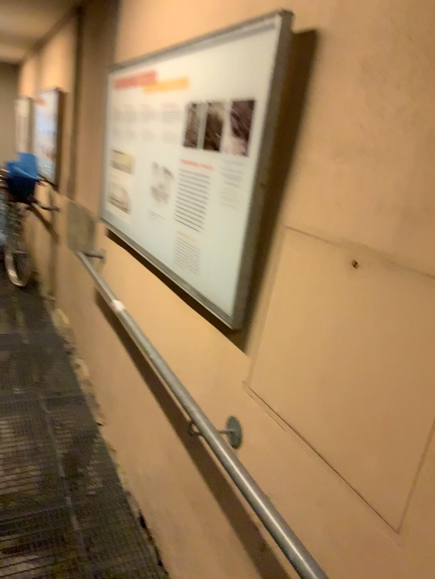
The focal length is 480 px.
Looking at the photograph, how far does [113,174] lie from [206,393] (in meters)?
1.39

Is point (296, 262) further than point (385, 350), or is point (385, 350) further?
point (296, 262)

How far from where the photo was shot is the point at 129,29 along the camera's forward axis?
243 cm

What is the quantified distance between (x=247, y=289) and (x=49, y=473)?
4.96 ft

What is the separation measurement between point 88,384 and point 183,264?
1745 millimetres

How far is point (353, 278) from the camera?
1077 millimetres

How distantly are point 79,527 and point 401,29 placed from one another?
212 centimetres

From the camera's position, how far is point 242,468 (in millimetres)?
1430

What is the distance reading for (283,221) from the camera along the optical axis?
1303 millimetres

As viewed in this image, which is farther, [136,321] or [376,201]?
[136,321]

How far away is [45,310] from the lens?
4.41m

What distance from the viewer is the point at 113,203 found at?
2504 millimetres

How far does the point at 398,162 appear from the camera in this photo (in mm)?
981

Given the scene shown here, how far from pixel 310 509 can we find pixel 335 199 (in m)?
0.77

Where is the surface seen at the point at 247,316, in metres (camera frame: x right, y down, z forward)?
(0.10, 0.11, 1.53)

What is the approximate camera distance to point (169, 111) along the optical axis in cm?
207

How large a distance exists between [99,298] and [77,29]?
2.52m

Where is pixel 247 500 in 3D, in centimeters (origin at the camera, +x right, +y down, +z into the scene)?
(8, 58, 128)

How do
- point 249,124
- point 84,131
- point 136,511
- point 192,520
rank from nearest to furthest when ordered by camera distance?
1. point 249,124
2. point 192,520
3. point 136,511
4. point 84,131

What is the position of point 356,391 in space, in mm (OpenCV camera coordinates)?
(308, 240, 1064)

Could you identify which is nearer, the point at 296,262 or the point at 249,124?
the point at 296,262

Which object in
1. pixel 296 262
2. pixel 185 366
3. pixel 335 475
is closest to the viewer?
pixel 335 475

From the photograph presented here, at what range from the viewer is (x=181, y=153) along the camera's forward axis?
1.93m
